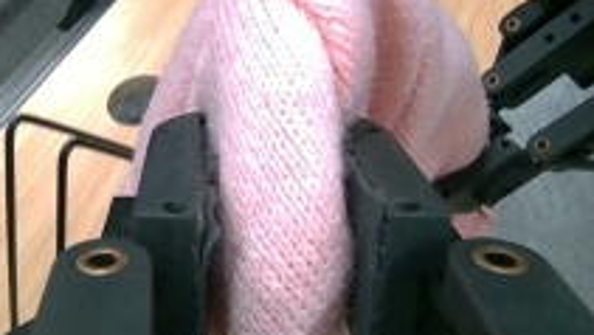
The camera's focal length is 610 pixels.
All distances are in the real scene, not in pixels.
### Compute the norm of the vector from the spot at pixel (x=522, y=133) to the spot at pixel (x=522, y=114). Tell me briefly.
About 1.6 cm apart.

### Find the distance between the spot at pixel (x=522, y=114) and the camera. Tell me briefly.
41.1 cm or so.

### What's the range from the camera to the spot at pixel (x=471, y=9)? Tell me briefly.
Approximately 48.2 cm.

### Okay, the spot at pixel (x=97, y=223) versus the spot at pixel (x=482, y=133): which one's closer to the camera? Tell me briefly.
The spot at pixel (x=482, y=133) is in front.

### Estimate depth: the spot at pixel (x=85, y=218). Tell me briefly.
The camera is 38.5 cm from the spot at pixel (x=85, y=218).

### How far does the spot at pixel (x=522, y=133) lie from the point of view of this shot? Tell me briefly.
The depth is 40.3 cm.

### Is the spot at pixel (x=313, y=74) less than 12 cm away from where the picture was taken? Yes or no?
Yes.

